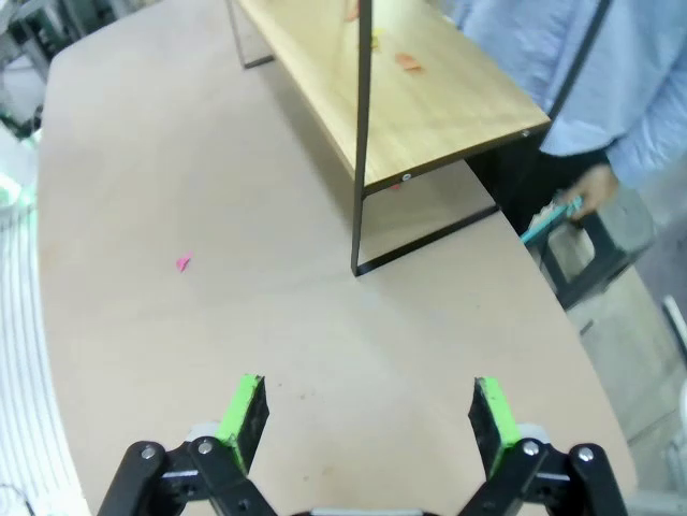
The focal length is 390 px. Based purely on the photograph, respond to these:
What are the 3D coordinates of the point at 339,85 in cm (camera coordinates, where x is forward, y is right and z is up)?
(30.8, 0.6, 15.5)

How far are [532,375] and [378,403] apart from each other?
6.19 inches

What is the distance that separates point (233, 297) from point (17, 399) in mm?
520

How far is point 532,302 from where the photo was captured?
375mm

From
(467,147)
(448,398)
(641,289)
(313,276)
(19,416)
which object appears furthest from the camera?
(641,289)

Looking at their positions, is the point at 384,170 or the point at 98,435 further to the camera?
the point at 98,435

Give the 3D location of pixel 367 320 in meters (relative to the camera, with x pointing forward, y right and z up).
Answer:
(0.394, 0.035, -0.053)

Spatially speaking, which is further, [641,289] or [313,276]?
[641,289]

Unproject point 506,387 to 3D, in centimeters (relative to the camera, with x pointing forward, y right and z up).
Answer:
(34.6, 16.9, -11.6)

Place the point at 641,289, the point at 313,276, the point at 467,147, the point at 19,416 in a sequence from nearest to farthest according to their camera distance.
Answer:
the point at 467,147 < the point at 313,276 < the point at 19,416 < the point at 641,289

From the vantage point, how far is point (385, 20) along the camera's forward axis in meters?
0.34

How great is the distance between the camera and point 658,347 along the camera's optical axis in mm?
992

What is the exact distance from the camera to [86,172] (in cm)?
55.2

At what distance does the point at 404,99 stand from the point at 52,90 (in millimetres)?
895

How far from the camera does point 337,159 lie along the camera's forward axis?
479mm

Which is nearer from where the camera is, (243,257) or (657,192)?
(243,257)

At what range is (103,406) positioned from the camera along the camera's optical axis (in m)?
0.40

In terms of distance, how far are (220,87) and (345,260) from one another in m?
0.37

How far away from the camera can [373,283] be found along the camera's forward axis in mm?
409

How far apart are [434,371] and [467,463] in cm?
9.7

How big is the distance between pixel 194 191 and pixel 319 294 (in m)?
0.23

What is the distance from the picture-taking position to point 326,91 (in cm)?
30.6

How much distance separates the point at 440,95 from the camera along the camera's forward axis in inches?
11.33
